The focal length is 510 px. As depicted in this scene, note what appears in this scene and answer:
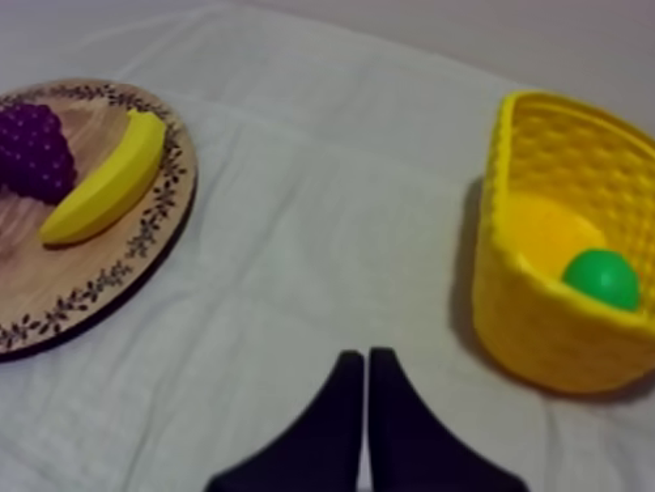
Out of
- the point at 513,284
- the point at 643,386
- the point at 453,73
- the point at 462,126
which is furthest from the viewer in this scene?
the point at 453,73

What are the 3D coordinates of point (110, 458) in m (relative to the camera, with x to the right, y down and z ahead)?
(-0.123, 0.116, 0.246)

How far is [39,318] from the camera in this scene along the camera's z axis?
285 mm

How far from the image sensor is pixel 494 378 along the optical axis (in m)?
0.31

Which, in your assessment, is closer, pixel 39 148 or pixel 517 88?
pixel 39 148

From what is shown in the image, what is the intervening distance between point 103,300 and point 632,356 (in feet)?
1.04

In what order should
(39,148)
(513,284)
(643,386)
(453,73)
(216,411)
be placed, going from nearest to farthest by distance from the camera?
(513,284)
(216,411)
(643,386)
(39,148)
(453,73)

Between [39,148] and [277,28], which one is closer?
[39,148]

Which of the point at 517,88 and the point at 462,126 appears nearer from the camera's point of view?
the point at 462,126

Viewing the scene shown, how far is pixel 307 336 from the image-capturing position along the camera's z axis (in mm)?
315

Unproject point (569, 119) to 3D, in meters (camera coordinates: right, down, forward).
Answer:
(0.190, -0.102, 0.362)

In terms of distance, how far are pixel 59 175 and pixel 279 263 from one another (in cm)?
18.3

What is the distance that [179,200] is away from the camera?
1.173 feet

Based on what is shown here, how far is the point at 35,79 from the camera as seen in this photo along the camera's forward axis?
0.46 meters

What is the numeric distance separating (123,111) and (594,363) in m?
0.42

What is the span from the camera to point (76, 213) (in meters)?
0.32

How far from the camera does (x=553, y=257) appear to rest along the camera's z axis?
38.0cm

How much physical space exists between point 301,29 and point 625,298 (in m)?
0.47

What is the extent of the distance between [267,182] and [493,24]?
34.8cm

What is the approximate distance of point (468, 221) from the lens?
397mm

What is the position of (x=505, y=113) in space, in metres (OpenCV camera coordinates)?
(0.119, -0.091, 0.321)

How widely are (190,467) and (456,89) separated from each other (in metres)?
0.45

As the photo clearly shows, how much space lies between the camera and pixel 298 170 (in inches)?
16.19
